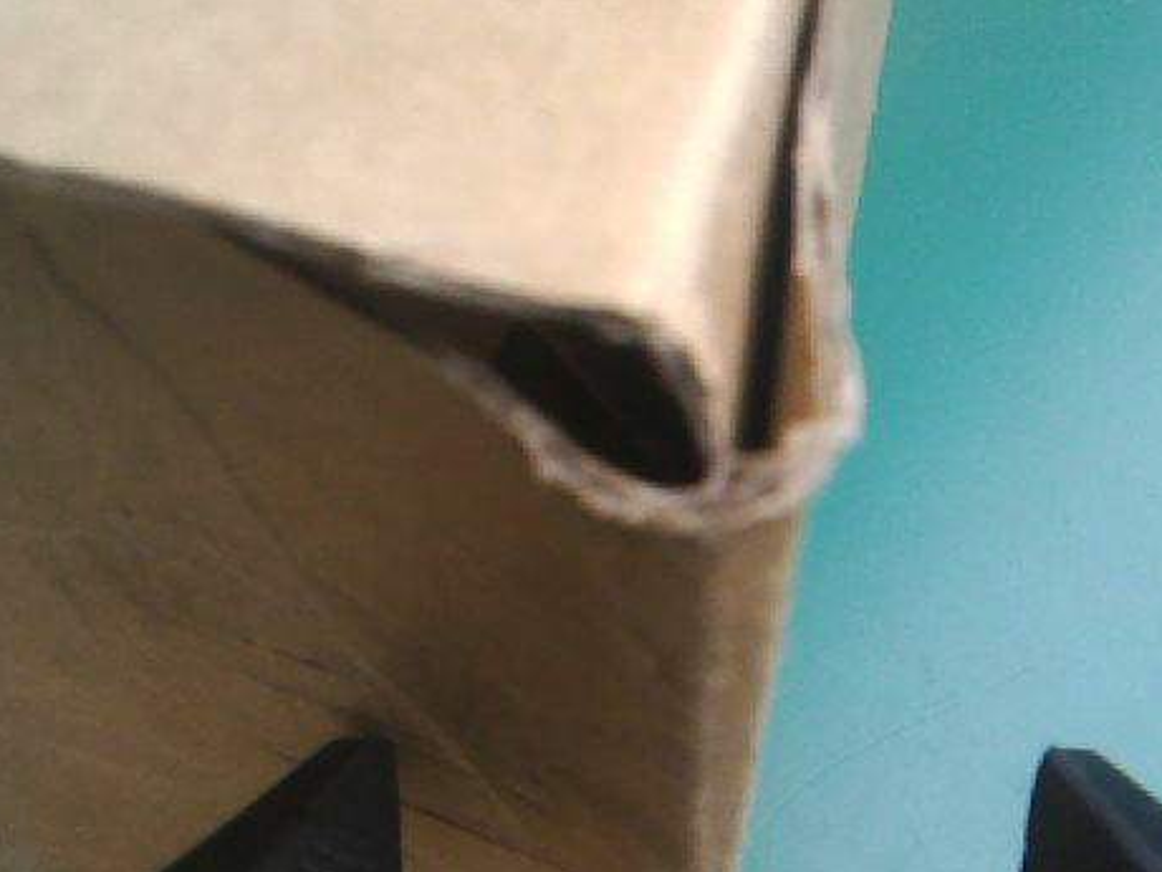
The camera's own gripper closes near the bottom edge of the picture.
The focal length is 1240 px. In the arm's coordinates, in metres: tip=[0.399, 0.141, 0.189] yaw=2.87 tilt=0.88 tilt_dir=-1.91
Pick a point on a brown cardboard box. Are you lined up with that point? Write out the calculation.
Brown cardboard box: pixel (375, 352)
Where the gripper would land if lowered vertically: (713, 830)
Error right in the picture ≈ -0.026 m
Error up in the picture ≈ 0.012 m
Picture right, in the arm's axes = (cos(yaw), sin(yaw)) = (cos(2.87), sin(2.87)) = (-0.963, 0.268)
Picture up, in the arm's axes = (-sin(yaw), cos(yaw)) = (-0.268, -0.963)
Move = error right * picture right + error up * picture up = -0.026 * (-0.963, 0.268) + 0.012 * (-0.268, -0.963) = (0.022, -0.019) m
Goal = tip + move = (0.399, 0.141) + (0.022, -0.019) = (0.421, 0.122) m
Distance to move = sqrt(0.022^2 + (-0.019)^2) = 0.029 m
Lined up (within 0.02 m)? 0.029 >= 0.02, so no
